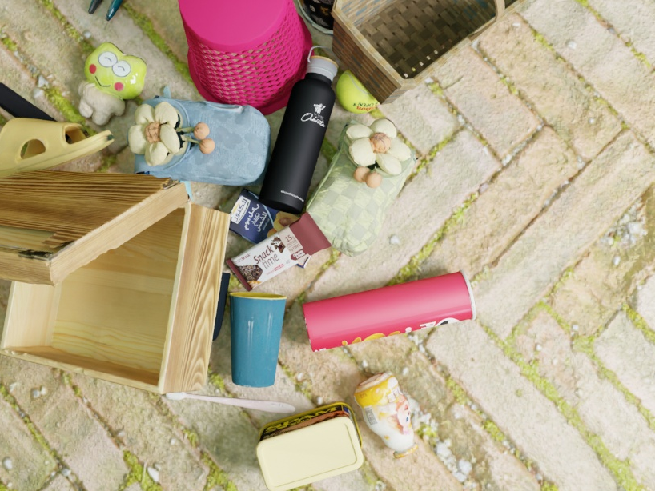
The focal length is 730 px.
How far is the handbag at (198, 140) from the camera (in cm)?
99.4
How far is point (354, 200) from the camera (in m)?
0.918
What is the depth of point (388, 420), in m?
0.950
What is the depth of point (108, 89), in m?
1.034
